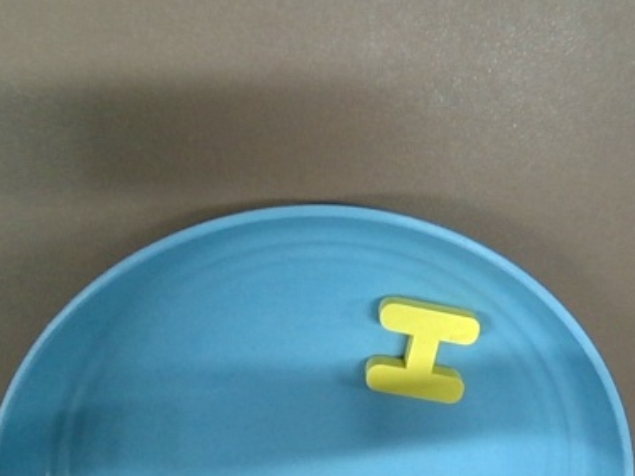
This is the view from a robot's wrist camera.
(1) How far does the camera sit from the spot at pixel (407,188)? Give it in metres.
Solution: 0.200 metres
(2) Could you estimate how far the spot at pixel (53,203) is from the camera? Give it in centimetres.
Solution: 20.7 centimetres
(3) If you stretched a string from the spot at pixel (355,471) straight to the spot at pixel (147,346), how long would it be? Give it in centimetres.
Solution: 7.8 centimetres
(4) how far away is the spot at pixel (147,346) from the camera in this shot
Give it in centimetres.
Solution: 20.6 centimetres
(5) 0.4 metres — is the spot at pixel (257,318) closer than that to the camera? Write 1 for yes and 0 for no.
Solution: 1
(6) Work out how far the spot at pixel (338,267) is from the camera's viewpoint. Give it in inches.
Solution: 7.8 inches
